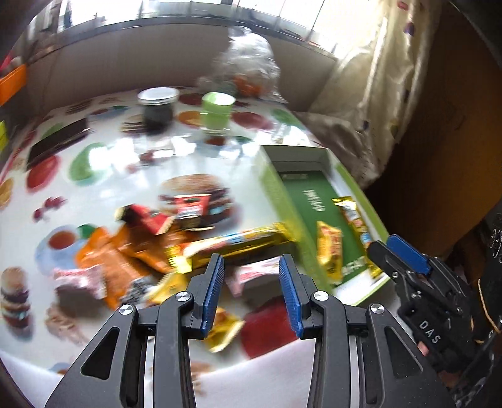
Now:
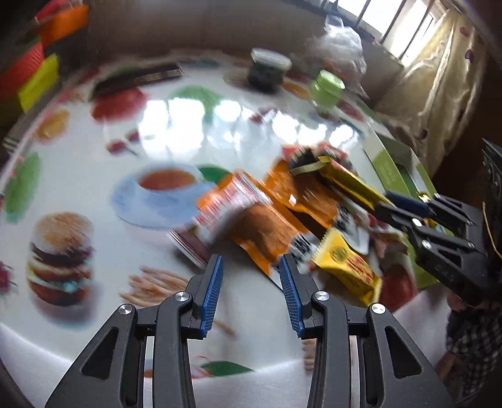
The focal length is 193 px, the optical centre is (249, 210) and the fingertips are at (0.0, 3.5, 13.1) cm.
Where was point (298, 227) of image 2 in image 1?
[140, 271]
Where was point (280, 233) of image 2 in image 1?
[121, 279]
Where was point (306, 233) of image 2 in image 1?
[144, 277]
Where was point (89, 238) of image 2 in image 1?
[26, 284]
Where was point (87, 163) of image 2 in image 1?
[22, 229]
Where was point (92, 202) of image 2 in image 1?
[27, 259]
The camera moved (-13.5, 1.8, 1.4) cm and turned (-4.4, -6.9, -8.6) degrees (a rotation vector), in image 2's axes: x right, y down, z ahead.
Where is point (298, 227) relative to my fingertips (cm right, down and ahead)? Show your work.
In image 1: (140, 271)
Lens distortion: too large to triangulate
Depth ≈ 15.7 cm
Right of the camera = (x − centre x) × depth / focal length = (298 − 249) × 15.7 / 193 = 4.0 cm
Down from the camera = (y − centre y) × depth / focal length = (227 − 210) × 15.7 / 193 = 1.4 cm
From the fingertips = (right, down, depth) − fingertips = (4.0, 1.4, 15.7) − (0.0, 3.5, 13.1) = (4.0, -2.1, 2.6) cm
Between the fingers? no
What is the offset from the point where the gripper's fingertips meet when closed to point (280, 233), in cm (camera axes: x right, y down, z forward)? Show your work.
In image 1: (121, 279)
Lens distortion: too large to triangulate
Depth ≈ 15.1 cm
Right of the camera = (x − centre x) × depth / focal length = (280 − 249) × 15.1 / 193 = 2.4 cm
Down from the camera = (y − centre y) × depth / focal length = (233 − 210) × 15.1 / 193 = 1.8 cm
From the fingertips = (right, down, depth) − fingertips = (2.4, 1.8, 15.1) − (0.0, 3.5, 13.1) = (2.4, -1.7, 2.0) cm
Between the fingers? no
